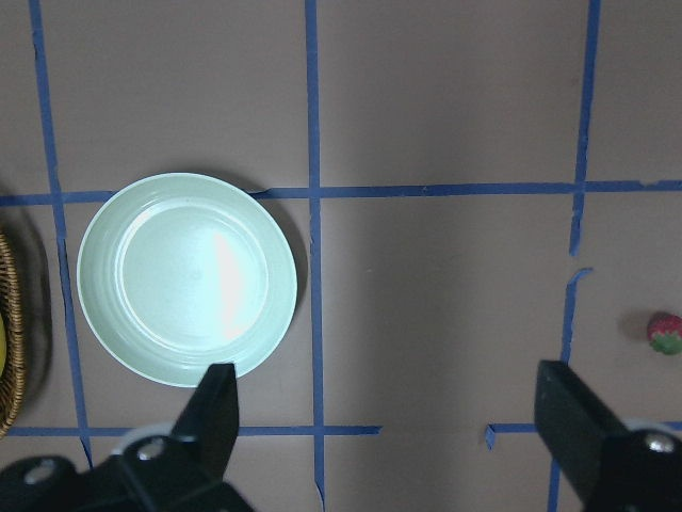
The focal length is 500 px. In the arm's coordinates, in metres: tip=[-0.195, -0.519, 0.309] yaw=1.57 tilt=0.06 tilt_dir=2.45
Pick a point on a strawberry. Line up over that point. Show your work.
Strawberry: pixel (664, 330)
Spot straight below the gripper: (357, 242)
Error right in the image ≈ 0.276 m
Error up in the image ≈ -0.082 m
Image right, in the arm's axes = (cos(yaw), sin(yaw)) = (cos(1.57), sin(1.57)) = (0.001, 1.000)
Image up, in the arm's axes = (-sin(yaw), cos(yaw)) = (-1.000, 0.001)
Move = error right × image right + error up × image up = 0.276 × (0.001, 1.000) + (-0.082) × (-1.000, 0.001) = (0.082, 0.276) m
New position = tip + move = (-0.195, -0.519) + (0.082, 0.276) = (-0.113, -0.243) m
Length of the move = √(0.082² + 0.276²) = 0.288 m
Lined up before moving (within 0.02 m)? 0.288 ≥ 0.02, so no
